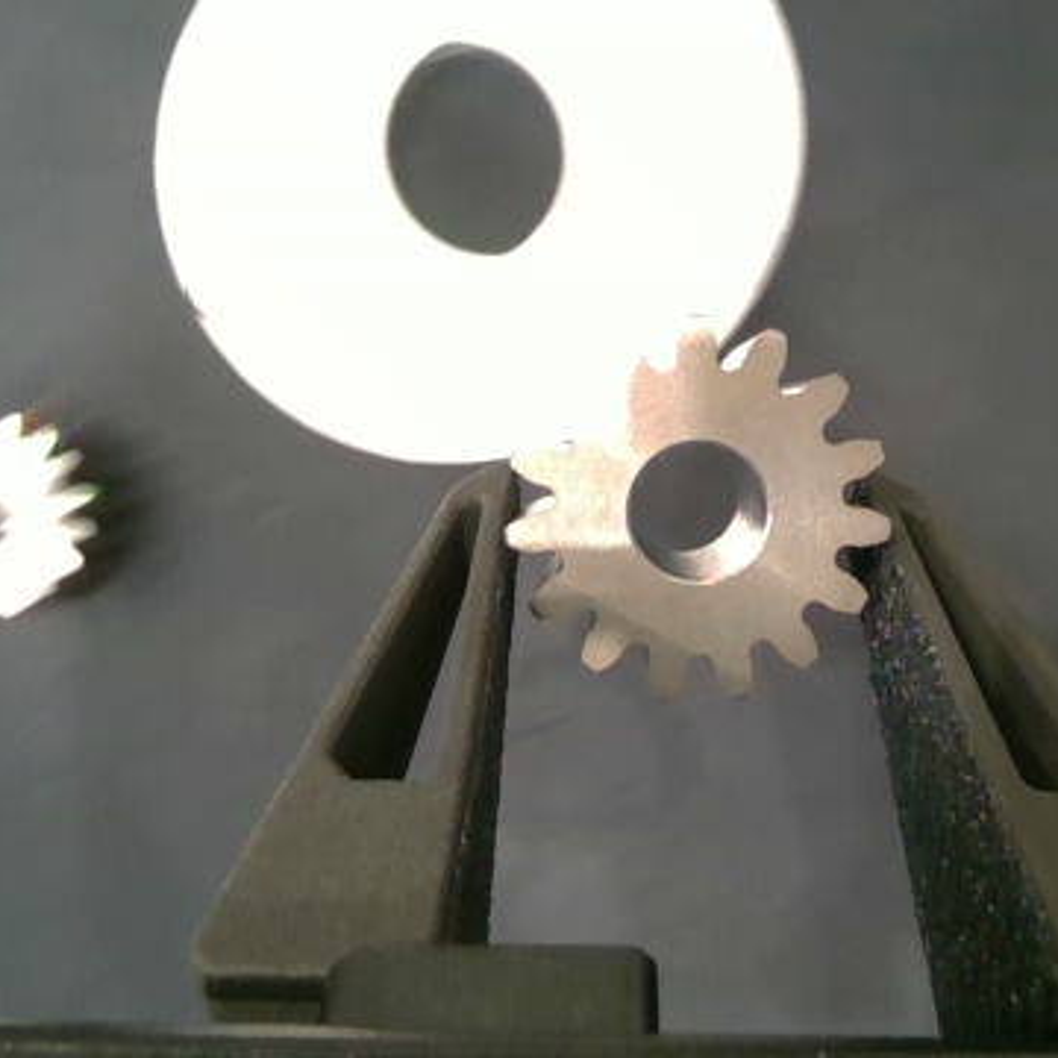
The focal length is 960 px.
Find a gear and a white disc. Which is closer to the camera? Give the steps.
Gear: at (715, 598), depth ≈ 10.6 cm
White disc: at (442, 354), depth ≈ 21.8 cm
Comparison: 10.6 < 21.8
Answer: gear
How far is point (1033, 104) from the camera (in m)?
0.214
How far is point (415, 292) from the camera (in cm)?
21.8
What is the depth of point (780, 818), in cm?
22.4
